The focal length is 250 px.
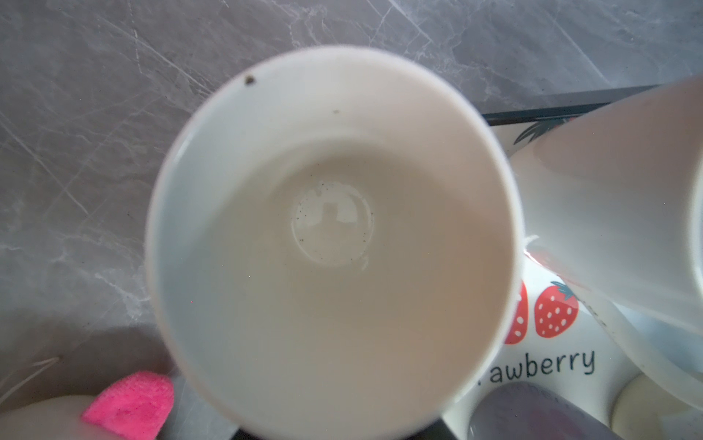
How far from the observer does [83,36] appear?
0.147m

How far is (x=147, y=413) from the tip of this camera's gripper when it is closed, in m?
0.125

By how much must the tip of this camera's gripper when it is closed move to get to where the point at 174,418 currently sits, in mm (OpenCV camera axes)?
(-111, 75, 69)

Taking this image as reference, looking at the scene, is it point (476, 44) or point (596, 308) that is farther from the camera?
point (476, 44)

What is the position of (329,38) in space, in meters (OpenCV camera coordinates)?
(-0.008, -0.104, 0.154)

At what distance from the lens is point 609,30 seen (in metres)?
0.165

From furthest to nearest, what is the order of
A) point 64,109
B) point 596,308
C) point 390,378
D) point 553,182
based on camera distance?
1. point 64,109
2. point 596,308
3. point 553,182
4. point 390,378

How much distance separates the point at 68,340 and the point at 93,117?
132 mm

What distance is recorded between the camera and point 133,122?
0.497 ft

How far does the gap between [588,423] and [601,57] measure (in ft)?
0.708

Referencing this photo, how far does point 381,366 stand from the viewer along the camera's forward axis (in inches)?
2.94

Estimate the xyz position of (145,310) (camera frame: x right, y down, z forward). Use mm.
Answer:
(-126, 57, 158)

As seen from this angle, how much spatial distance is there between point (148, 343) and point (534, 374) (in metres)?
0.263

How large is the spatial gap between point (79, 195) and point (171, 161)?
0.168 meters

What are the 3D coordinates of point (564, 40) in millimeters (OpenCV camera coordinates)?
(148, -109, 164)

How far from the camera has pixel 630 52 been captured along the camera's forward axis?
167 millimetres

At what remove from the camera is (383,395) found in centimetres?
6.5

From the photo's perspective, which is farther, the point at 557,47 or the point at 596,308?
the point at 557,47

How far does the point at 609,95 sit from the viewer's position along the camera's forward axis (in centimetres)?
16.8

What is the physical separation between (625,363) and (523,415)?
0.329ft

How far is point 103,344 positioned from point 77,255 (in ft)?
0.183

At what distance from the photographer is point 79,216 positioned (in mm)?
153

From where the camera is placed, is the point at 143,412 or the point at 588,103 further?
the point at 588,103

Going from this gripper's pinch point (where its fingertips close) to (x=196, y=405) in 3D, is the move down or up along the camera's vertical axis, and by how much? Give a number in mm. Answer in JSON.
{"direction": "down", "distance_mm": 67}

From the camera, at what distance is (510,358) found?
17.2 centimetres

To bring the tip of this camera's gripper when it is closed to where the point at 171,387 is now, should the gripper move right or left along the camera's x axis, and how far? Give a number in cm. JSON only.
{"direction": "left", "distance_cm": 10.0}

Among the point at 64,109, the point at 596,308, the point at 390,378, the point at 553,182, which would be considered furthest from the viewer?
the point at 64,109
